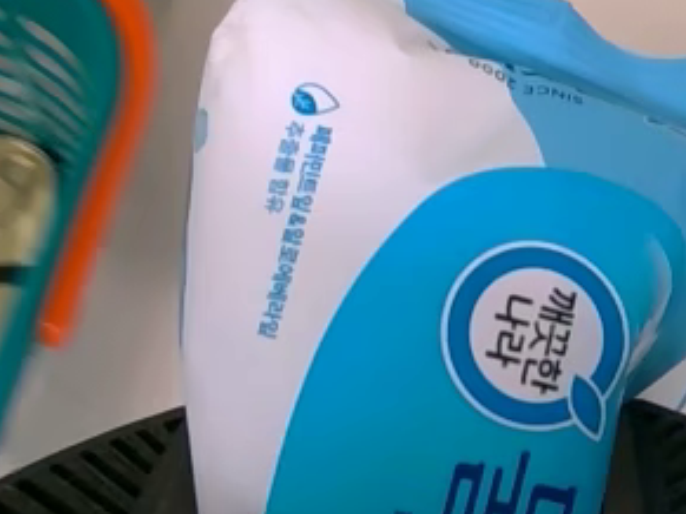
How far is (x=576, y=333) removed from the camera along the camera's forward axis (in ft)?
0.338

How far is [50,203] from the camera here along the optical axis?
418 millimetres

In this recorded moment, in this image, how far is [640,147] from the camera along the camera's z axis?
4.47 inches

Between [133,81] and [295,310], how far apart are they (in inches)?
7.41

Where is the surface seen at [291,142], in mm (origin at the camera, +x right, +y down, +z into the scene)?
(-6, -13, 109)

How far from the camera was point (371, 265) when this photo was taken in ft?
0.345

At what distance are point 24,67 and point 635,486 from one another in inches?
12.68

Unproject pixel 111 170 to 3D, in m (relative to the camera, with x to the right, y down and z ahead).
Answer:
(-0.062, -0.023, 0.268)

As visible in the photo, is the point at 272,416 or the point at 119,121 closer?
the point at 272,416

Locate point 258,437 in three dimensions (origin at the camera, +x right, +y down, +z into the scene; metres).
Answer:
(-0.009, 0.020, 0.105)

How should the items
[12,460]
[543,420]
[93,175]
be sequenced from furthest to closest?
[12,460], [93,175], [543,420]

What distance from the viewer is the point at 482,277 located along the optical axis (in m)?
0.103

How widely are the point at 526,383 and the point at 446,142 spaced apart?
29 mm

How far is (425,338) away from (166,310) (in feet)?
0.752

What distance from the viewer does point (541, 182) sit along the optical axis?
10.6 cm

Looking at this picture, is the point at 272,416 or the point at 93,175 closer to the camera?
the point at 272,416

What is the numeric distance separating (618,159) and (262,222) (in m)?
0.044

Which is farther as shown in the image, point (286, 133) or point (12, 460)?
point (12, 460)

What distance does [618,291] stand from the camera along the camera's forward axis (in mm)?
105

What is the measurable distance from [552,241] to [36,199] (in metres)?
0.350

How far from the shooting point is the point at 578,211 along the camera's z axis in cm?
10.6

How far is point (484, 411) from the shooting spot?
10.1 centimetres

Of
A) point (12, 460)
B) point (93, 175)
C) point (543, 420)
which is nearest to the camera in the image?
point (543, 420)
